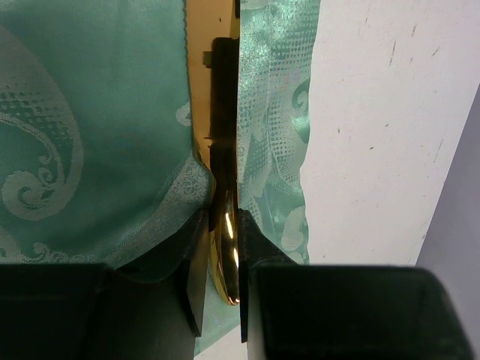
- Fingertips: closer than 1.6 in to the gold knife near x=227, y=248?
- yes
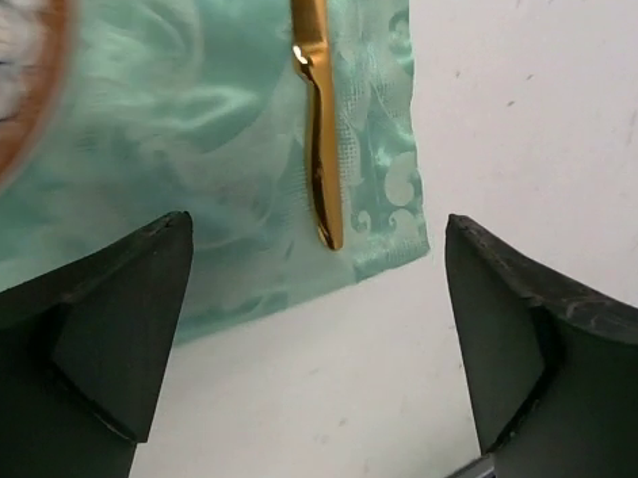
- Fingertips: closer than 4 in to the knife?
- no
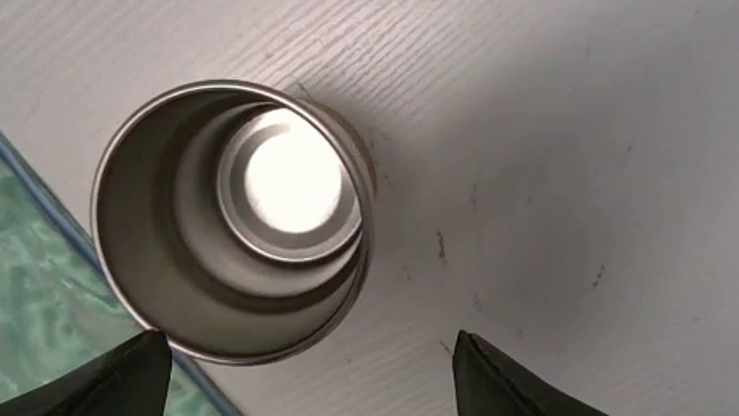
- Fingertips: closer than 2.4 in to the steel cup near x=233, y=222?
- no
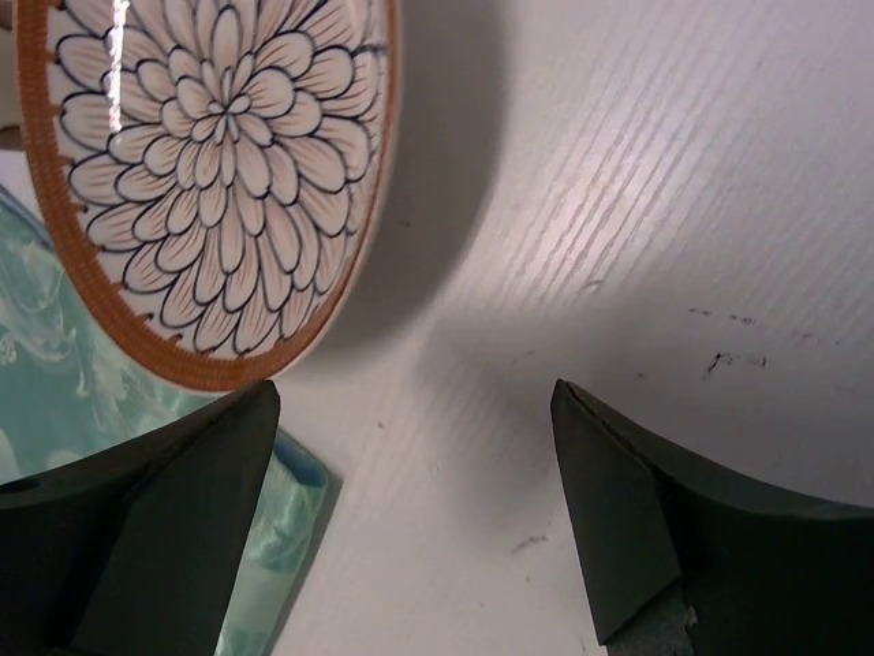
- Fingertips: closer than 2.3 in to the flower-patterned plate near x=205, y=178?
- no
